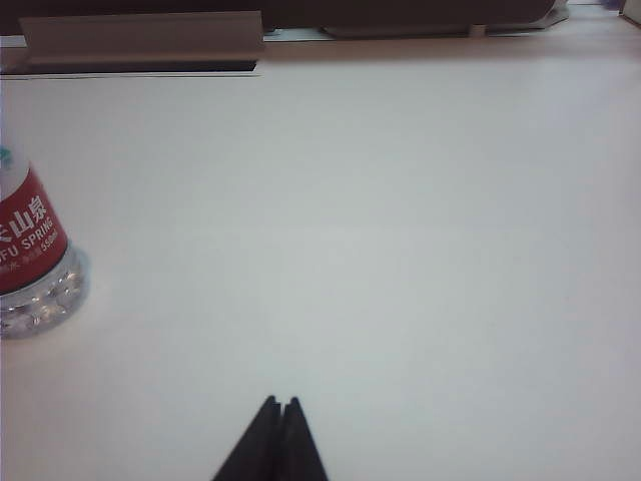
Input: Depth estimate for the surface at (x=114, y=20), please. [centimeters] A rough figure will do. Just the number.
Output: 67
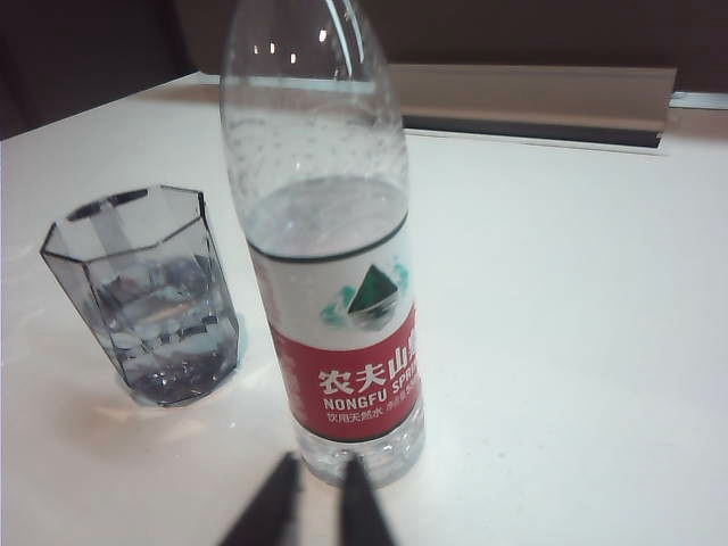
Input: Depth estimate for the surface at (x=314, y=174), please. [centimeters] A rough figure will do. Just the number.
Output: 16
